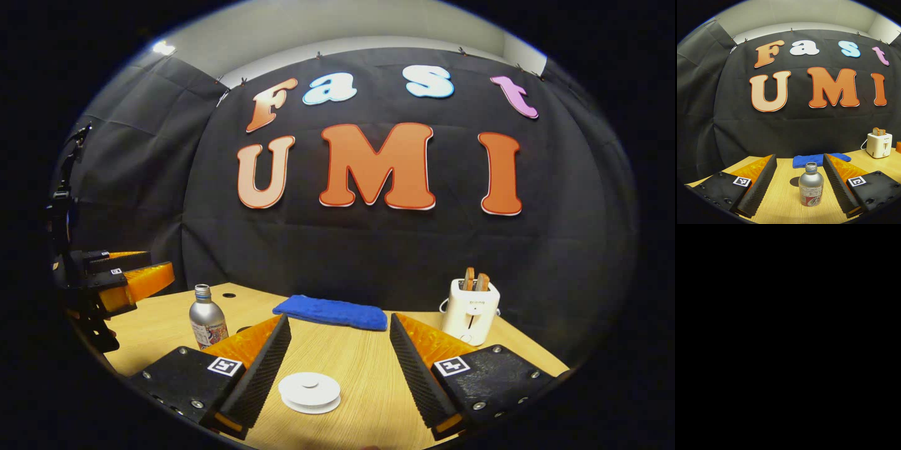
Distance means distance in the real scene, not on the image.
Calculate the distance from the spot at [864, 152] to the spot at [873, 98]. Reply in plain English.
Estimated: 44.8 centimeters.
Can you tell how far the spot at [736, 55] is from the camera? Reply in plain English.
The camera is 61.3 centimeters from the spot at [736, 55].
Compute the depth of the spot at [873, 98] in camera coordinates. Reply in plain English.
Somewhere near 52.6 centimeters.
